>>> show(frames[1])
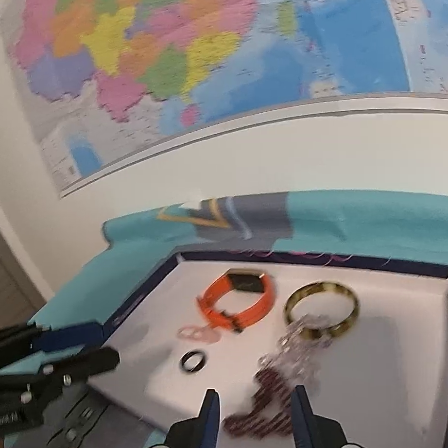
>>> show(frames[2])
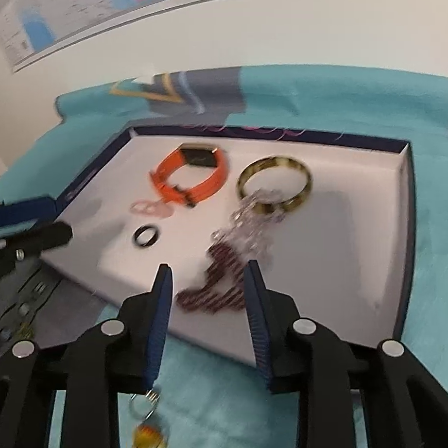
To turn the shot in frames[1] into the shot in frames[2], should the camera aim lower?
Yes.

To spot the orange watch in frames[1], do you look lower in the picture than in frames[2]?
Yes.

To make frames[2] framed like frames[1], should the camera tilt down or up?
Up.

